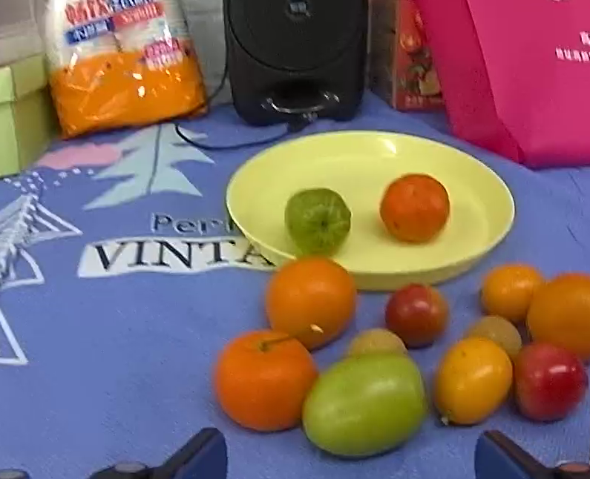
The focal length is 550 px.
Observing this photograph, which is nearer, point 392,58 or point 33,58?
point 33,58

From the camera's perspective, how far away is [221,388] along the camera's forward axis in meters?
0.21

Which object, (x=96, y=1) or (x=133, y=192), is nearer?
(x=133, y=192)

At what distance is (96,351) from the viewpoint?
0.25 metres

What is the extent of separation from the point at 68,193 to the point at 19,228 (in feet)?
0.19

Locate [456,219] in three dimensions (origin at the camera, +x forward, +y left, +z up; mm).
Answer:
(351, -104, 14)

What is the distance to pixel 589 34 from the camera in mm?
433

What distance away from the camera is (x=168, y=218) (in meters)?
0.36

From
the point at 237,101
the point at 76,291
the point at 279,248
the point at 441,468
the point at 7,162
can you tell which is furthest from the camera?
the point at 237,101

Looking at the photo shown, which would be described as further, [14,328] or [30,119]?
[30,119]

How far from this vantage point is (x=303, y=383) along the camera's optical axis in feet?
0.67

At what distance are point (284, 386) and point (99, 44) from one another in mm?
404

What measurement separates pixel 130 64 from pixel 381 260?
31.8 cm

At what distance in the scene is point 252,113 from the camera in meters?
0.50

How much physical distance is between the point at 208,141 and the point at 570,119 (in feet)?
1.01

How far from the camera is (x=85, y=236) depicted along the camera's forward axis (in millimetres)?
346

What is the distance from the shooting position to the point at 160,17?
0.48 meters

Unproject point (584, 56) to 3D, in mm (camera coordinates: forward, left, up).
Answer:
(430, -253, 172)

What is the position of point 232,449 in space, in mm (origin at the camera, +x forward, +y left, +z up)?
(200, 25, -79)

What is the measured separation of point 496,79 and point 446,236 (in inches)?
5.78

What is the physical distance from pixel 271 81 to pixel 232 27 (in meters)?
0.06

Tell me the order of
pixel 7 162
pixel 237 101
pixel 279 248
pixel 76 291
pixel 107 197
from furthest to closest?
pixel 237 101
pixel 7 162
pixel 107 197
pixel 279 248
pixel 76 291

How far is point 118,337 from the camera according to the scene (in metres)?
0.26
